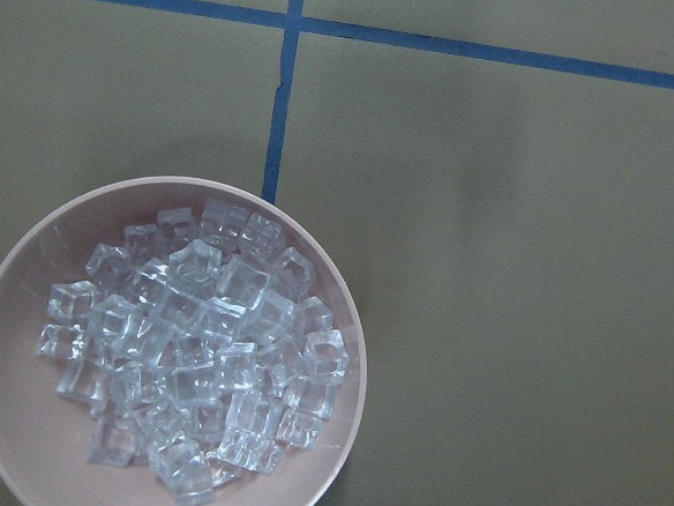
Give the depth of the point at (428, 407) relative to the camera. Report lengths in m. Use a full sentence.
Answer: Relative to the camera, the point at (428, 407) sits at a depth of 0.379 m.
what depth is the point at (163, 42) at
Report lengths in m. Use a full sentence.
Answer: The camera sees the point at (163, 42) at a depth of 0.367 m.
How far does the point at (365, 239) lie from the point of view of this shot? Report lengths in m. Use a full sentence.
Answer: The camera sees the point at (365, 239) at a depth of 0.374 m.
Length of the straight line joining the point at (365, 239) and the point at (100, 396)? Report lengths in m. Use a full sentence.
Answer: Between the point at (365, 239) and the point at (100, 396), the distance is 0.196 m.
What is the direct line distance between the point at (163, 42) and the point at (428, 407)? Report lengths in m. Use a full sentence.
Answer: Taking depth into account, the point at (163, 42) and the point at (428, 407) are 0.314 m apart.
How far are the point at (158, 91) and the point at (389, 102) from each other? Report lengths in m. Use a full sentence.
Answer: Measured in 3D, the distance from the point at (158, 91) to the point at (389, 102) is 0.159 m.
